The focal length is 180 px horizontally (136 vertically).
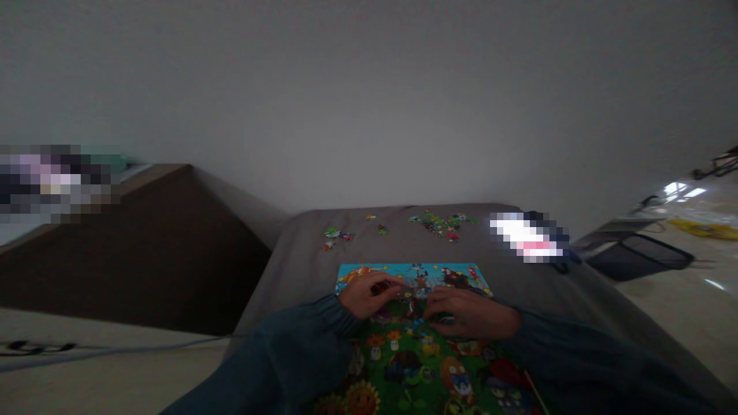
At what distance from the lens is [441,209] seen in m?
0.572

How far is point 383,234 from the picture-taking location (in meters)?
0.489

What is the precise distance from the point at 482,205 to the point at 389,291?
1.544 ft

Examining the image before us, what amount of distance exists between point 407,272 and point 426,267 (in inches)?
1.79

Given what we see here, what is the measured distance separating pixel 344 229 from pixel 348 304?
26.3 centimetres

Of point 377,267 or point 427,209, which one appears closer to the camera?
point 377,267

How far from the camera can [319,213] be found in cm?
57.5

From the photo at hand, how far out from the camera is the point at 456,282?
0.376m

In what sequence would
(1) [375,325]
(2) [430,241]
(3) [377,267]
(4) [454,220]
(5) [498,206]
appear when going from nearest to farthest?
(1) [375,325] → (3) [377,267] → (2) [430,241] → (4) [454,220] → (5) [498,206]

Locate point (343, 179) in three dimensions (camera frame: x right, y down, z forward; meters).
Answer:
(-0.103, -0.128, 0.612)

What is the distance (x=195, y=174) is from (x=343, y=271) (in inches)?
19.53

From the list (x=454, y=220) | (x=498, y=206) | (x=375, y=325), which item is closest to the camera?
(x=375, y=325)

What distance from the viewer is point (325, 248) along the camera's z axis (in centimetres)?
45.2

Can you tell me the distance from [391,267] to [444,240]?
0.543 feet

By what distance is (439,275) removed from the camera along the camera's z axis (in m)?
0.386

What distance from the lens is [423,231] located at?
496 mm

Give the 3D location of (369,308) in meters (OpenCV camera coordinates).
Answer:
(-0.008, 0.200, 0.277)

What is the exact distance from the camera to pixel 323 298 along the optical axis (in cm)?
29.4

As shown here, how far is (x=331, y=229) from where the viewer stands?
50.3 cm

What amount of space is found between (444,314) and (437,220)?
29.5 centimetres

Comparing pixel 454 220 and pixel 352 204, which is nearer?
pixel 454 220

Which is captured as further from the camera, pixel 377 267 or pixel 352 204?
pixel 352 204

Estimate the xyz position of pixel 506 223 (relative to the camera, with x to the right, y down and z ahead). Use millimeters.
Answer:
(344, 51, 481)
